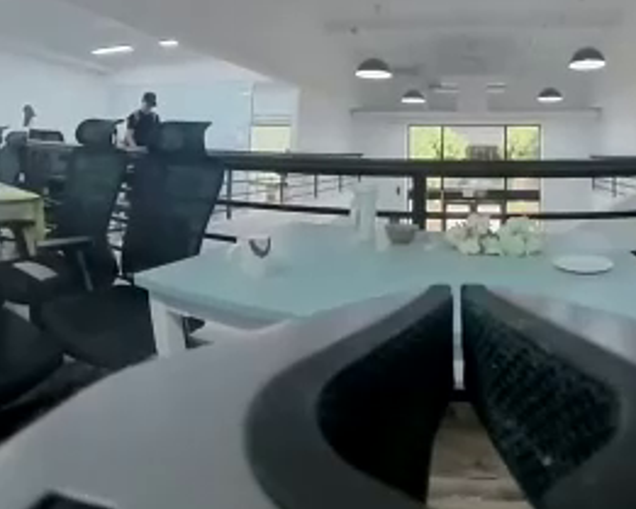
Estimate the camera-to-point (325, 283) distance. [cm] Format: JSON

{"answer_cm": 90.1}

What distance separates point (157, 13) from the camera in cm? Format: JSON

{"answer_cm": 322.2}

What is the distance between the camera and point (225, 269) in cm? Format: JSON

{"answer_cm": 100.8}

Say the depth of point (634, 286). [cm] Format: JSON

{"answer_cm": 63.1}

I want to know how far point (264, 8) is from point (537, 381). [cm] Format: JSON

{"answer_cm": 545.6}

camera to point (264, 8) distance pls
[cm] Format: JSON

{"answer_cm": 437.9}

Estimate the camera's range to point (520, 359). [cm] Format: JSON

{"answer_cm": 8.1}

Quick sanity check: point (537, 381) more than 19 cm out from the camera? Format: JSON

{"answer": false}

